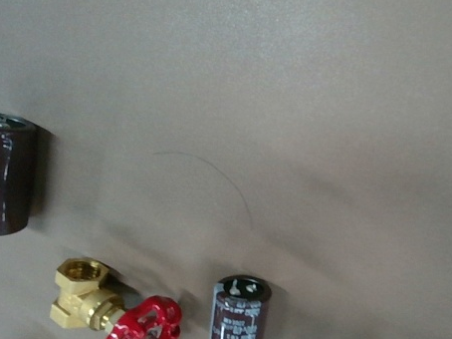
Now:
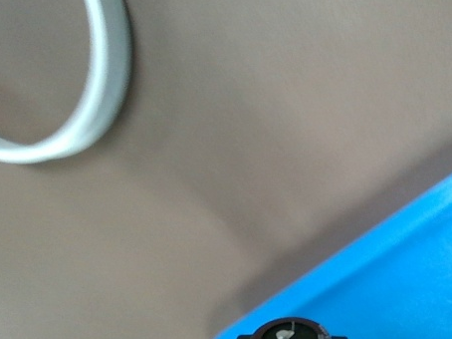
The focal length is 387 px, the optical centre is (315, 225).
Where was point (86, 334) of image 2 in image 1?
out of view
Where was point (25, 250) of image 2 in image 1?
out of view
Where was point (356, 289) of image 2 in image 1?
out of view
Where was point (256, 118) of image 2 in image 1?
out of view
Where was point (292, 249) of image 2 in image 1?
out of view
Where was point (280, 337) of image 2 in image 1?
moved
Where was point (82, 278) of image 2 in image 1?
out of view
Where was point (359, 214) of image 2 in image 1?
out of view
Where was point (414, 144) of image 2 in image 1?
out of view
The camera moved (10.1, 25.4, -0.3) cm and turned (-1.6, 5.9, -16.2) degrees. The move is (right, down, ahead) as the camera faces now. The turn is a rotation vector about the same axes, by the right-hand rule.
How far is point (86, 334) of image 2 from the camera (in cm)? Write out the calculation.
Same point in image 1: out of view, so can't triangulate
Depth ≈ 32.0 cm
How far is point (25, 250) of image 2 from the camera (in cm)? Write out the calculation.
Same point in image 1: out of view, so can't triangulate
Depth ≈ 30.5 cm
